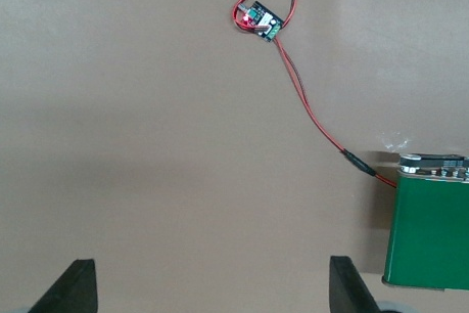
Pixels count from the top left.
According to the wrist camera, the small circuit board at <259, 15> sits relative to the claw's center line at 166 mm up.
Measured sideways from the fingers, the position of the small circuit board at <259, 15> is 35 mm to the right.
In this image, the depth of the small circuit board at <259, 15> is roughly 539 mm.
